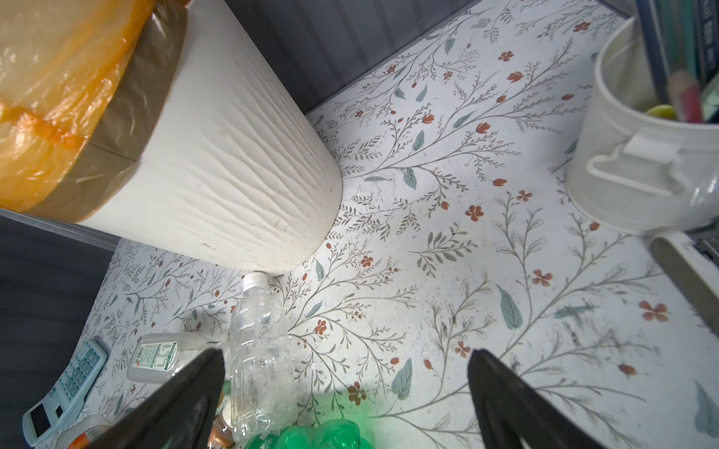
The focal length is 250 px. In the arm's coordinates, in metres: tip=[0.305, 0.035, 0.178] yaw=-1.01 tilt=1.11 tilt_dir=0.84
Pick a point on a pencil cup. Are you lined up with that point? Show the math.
Pencil cup: pixel (642, 175)
Where the gripper would land, going straight down: (438, 378)
Offset right in the image ≈ 0.152 m
Offset up in the image ≈ 0.089 m
Image right, in the arm's axes = (cos(yaw), sin(yaw)) = (cos(-1.01), sin(-1.01)) = (0.532, -0.847)
Image up, in the arm's axes = (-sin(yaw), cos(yaw)) = (0.847, 0.532)
Move = offset right × image right + offset up × image up = 0.152 × (0.532, -0.847) + 0.089 × (0.847, 0.532) = (0.156, -0.081) m
Goal = tip + move = (0.305, 0.035) + (0.156, -0.081) = (0.461, -0.046) m
Length of the move = √(0.156² + (-0.081)²) = 0.176 m
Lined up (within 0.02 m)? 0.176 ≥ 0.02, so no
